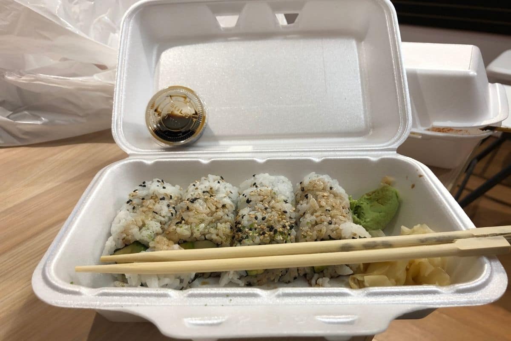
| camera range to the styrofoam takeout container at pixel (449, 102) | 267 millimetres |
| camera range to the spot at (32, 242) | 249 millimetres |
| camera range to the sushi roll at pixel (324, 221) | 219 millimetres |
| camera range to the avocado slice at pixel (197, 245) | 223 millimetres |
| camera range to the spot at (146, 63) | 289 millimetres |
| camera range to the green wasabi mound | 236 millimetres |
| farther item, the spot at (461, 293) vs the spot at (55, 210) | the spot at (55, 210) |
